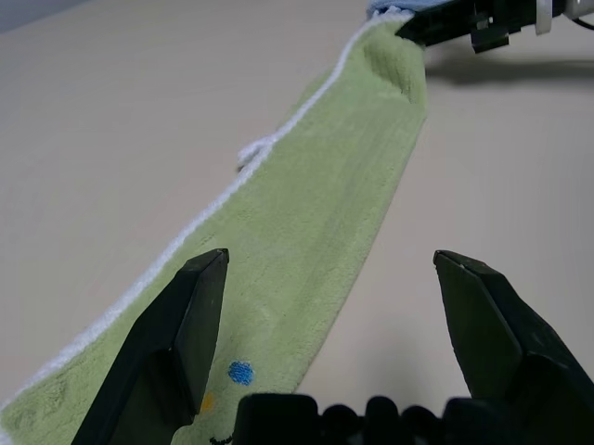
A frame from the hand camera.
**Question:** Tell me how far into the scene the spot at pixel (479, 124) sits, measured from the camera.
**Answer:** 12.1 in

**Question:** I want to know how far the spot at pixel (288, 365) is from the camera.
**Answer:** 7.0 in

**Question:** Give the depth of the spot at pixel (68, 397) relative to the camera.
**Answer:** 7.0 in

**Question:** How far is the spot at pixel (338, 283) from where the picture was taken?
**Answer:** 8.2 in

